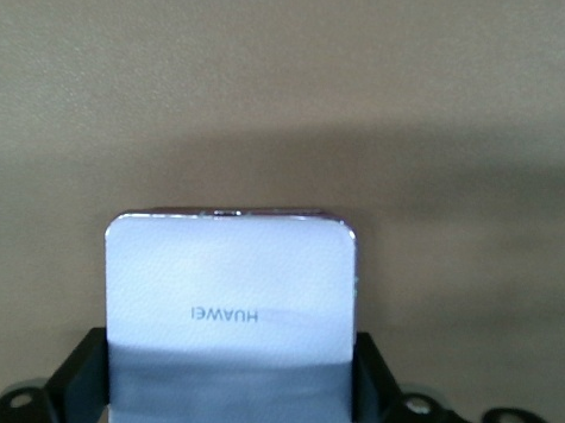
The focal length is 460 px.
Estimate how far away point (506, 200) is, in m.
0.148
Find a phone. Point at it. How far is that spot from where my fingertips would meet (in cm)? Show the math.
Where the fingertips would meet: pixel (235, 347), depth ~ 16.4 cm
Phone: pixel (232, 302), depth ~ 13.3 cm
Ahead = object depth - fingertip depth = 13.3 - 16.4 = -3.1 cm
Right of the fingertips ~ 0.1 cm
Down from the fingertips ~ -2.4 cm
Straight-line distance = sqrt(ahead**2 + right**2 + down**2) = sqrt((-3.1)**2 + 0.1**2 + (-2.4)**2) = 3.9 cm
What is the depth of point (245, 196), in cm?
15.0
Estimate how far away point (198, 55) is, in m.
0.146
